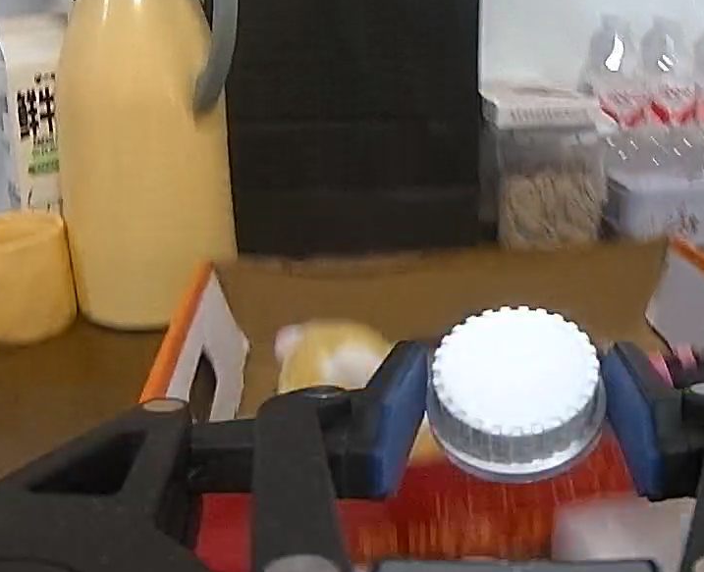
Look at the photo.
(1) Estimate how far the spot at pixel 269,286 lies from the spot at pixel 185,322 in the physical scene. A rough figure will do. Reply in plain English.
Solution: The segment joining the spot at pixel 185,322 and the spot at pixel 269,286 has a length of 0.10m.
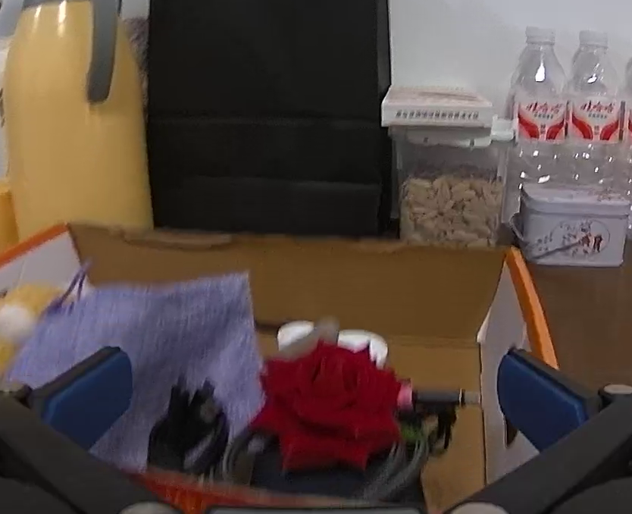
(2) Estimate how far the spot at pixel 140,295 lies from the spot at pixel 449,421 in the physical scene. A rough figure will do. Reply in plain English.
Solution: The segment joining the spot at pixel 449,421 and the spot at pixel 140,295 has a length of 0.13m.
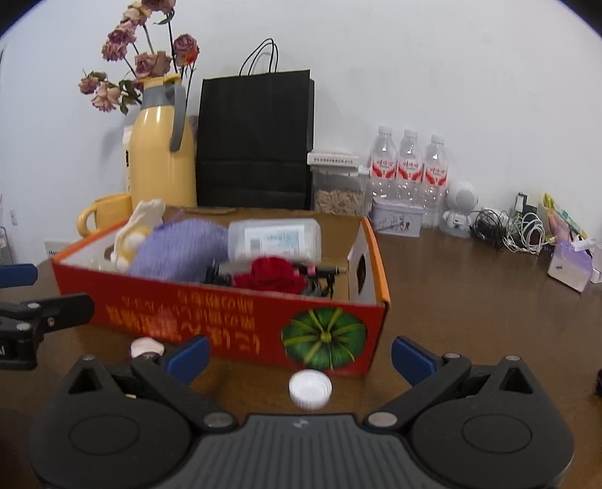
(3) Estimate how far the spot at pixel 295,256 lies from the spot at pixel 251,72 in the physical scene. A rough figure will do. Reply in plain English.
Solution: The segment joining the spot at pixel 251,72 and the spot at pixel 295,256 has a length of 0.58m.
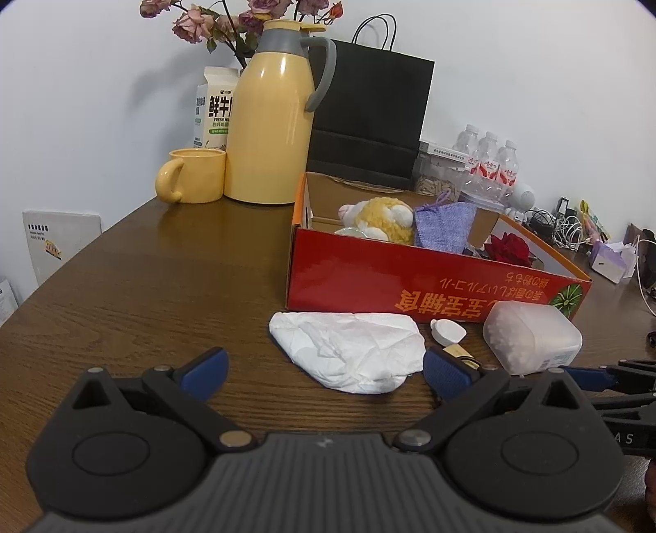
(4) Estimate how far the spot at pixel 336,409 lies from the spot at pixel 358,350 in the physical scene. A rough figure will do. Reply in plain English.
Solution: The segment joining the spot at pixel 358,350 and the spot at pixel 336,409 has a length of 0.05m.
